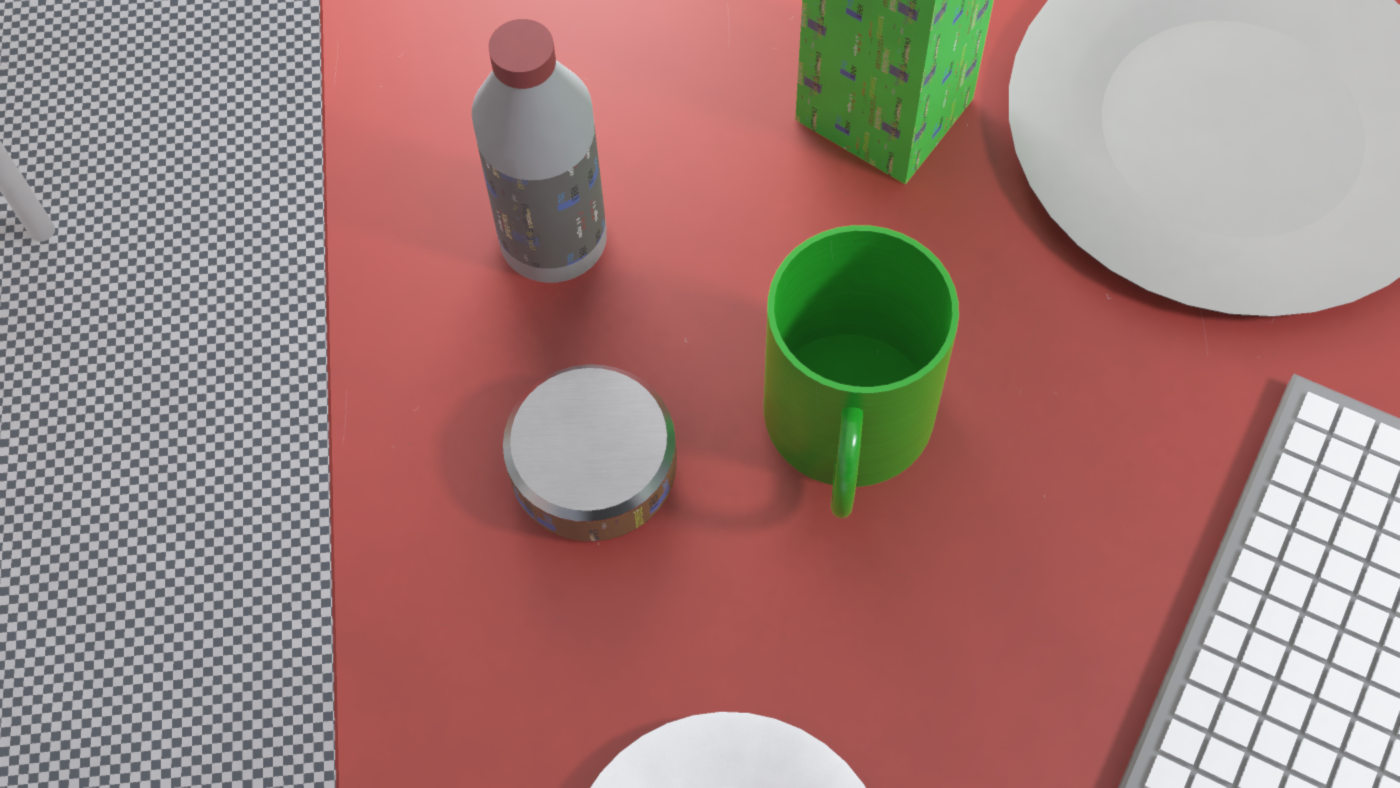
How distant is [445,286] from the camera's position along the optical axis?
96.8cm

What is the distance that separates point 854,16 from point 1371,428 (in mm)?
330

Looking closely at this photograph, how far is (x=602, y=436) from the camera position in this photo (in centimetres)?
89.0

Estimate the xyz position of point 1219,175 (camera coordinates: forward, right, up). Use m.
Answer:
(0.987, 0.283, 0.119)

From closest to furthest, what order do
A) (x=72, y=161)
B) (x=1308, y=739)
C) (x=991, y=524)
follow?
(x=1308, y=739), (x=991, y=524), (x=72, y=161)

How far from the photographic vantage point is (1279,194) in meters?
0.982

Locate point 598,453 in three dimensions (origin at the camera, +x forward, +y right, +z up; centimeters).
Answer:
(88.6, -5.0, -2.9)

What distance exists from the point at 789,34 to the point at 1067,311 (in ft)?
0.758

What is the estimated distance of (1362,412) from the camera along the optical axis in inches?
35.95

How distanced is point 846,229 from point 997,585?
0.192 meters

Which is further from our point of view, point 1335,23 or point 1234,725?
point 1335,23

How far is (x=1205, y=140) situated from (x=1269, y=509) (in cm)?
22.5

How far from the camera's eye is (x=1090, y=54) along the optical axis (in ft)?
3.339

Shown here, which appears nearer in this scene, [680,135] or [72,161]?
[680,135]

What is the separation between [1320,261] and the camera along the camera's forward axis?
0.955 meters

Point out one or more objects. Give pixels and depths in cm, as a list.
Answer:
- mug (856, 337): 94.7 cm
- plate (1219, 144): 99.6 cm

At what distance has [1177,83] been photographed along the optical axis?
3.328 ft

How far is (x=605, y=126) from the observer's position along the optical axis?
39.84 inches
